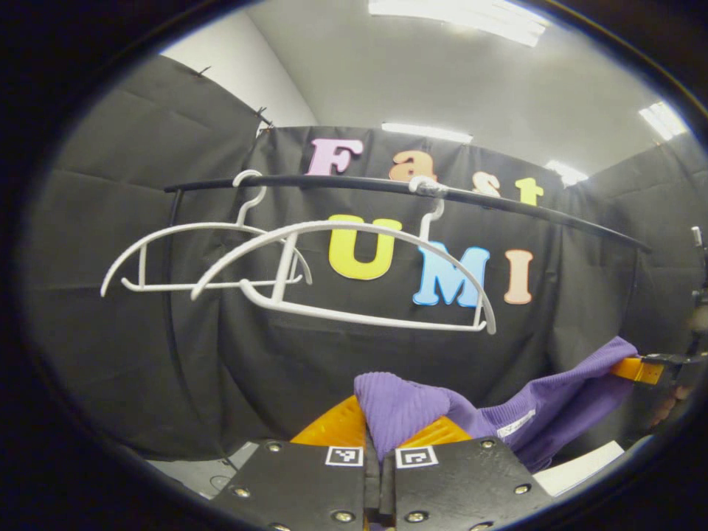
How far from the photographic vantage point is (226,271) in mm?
966

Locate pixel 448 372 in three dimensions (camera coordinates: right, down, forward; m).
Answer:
(0.372, 0.488, 0.801)

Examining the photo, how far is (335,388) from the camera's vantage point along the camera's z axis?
83.2 centimetres

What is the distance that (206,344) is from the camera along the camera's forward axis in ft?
2.767

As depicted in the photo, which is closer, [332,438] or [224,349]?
[332,438]

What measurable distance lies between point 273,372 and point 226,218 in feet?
2.706

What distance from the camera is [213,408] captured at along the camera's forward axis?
2.458 feet

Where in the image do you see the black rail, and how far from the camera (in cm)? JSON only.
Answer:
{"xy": [384, 184], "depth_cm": 27.8}

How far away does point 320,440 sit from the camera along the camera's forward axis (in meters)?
0.076

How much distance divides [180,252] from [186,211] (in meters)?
0.197

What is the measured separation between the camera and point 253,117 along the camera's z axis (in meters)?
1.081

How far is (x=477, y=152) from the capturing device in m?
0.913

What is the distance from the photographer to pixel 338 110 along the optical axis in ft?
7.968

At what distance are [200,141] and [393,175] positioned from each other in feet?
3.207

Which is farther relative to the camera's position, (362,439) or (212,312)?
(212,312)

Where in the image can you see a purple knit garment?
(535,413)

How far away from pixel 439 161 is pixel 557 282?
33.52 inches

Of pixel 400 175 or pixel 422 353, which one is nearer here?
pixel 422 353

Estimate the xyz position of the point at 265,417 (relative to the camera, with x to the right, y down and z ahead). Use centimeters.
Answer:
(-44.6, 81.8, 85.1)
